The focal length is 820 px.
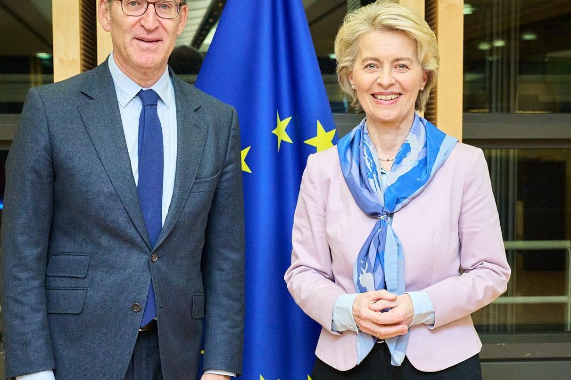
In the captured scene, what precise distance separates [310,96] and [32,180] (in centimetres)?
92

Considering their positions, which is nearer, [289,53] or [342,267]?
[342,267]

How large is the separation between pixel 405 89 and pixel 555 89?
1725 mm

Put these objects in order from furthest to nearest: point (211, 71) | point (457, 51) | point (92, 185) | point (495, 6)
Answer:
point (495, 6)
point (457, 51)
point (211, 71)
point (92, 185)

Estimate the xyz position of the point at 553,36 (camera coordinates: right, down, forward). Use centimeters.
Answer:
(112, -64, 349)

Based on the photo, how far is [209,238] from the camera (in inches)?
79.7

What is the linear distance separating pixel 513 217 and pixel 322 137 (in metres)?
1.39

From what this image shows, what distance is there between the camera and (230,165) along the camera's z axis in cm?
201

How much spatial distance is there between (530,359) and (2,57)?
8.00ft

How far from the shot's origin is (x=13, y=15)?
328cm

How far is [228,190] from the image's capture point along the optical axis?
200 cm

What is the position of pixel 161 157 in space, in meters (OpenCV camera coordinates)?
(-0.29, -0.07, 1.91)

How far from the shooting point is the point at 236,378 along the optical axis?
2385 mm

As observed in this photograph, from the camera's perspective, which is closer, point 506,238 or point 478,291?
point 478,291

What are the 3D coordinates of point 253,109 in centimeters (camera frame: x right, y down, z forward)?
(-9, -24, 244)

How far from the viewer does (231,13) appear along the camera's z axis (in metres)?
2.46

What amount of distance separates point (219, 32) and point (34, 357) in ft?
3.72

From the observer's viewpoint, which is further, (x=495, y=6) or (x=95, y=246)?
(x=495, y=6)

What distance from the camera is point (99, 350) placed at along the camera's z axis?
1832mm

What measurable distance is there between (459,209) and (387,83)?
1.15 ft

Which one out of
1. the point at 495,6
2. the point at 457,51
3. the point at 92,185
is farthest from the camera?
the point at 495,6

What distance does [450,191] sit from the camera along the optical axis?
77.9 inches

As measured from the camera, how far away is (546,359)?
10.9 feet
